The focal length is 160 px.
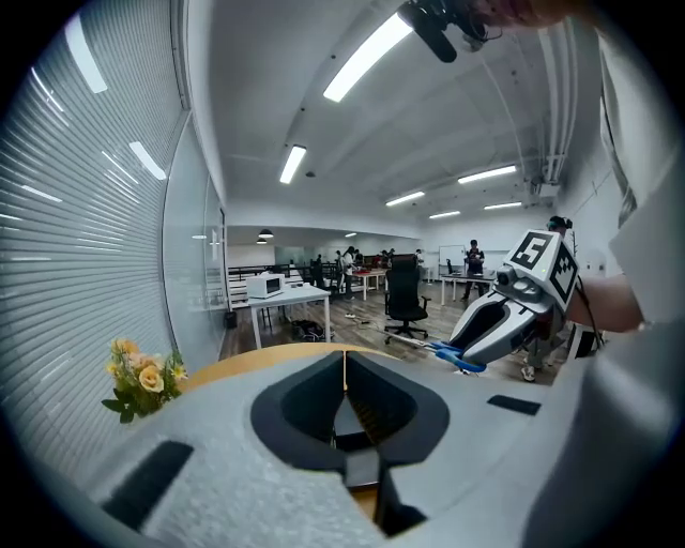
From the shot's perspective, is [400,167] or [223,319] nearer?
[223,319]

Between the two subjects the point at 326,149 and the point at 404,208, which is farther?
the point at 404,208

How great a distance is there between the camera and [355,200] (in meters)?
5.067

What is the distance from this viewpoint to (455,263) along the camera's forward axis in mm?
5616

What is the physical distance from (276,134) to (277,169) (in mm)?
1093

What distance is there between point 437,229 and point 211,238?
7063 mm

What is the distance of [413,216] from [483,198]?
107.33 inches

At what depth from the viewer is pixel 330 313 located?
355.6 cm

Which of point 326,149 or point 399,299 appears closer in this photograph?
point 399,299

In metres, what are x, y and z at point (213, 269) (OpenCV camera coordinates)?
(-1.983, -0.057, 2.120)

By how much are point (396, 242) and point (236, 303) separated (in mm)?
5534

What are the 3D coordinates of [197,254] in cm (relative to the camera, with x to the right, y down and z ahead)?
(-150.0, -19.5, 134.8)

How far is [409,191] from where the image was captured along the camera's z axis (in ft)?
15.790

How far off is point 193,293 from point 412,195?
4741 mm

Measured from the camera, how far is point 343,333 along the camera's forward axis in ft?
8.399

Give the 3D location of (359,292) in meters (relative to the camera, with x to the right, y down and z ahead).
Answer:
(0.590, 0.671, 5.384)

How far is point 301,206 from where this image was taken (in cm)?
426.7

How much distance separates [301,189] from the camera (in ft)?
13.795

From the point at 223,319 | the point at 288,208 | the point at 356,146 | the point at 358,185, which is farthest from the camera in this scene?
the point at 358,185

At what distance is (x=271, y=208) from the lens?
388.4 cm

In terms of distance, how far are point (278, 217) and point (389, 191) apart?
11.774 ft

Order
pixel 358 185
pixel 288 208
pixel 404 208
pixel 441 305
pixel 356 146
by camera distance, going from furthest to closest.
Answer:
1. pixel 404 208
2. pixel 358 185
3. pixel 288 208
4. pixel 441 305
5. pixel 356 146

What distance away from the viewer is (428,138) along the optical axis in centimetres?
249.1
